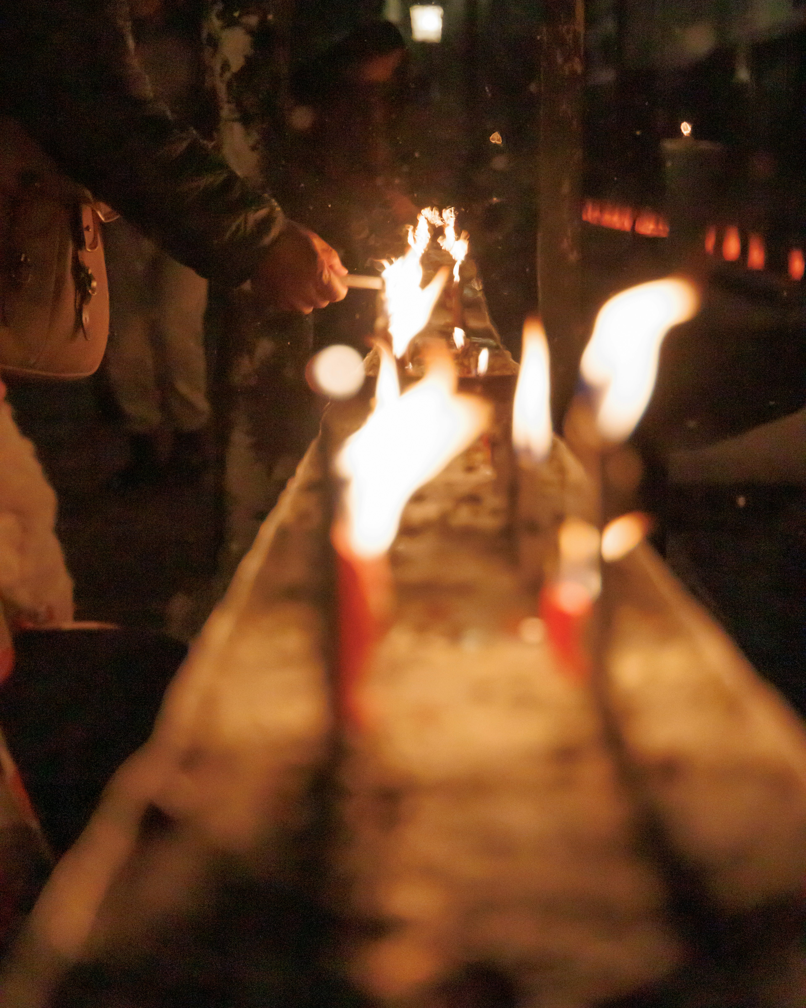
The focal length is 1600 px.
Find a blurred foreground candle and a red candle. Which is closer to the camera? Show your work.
Blurred foreground candle: at (386, 495), depth ≈ 62.1 cm
Red candle: at (359, 620), depth ≈ 53.5 cm
Depths: 53.5 < 62.1
Answer: red candle
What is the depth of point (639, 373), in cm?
61.3
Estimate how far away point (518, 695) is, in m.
0.52
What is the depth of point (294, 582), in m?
0.61
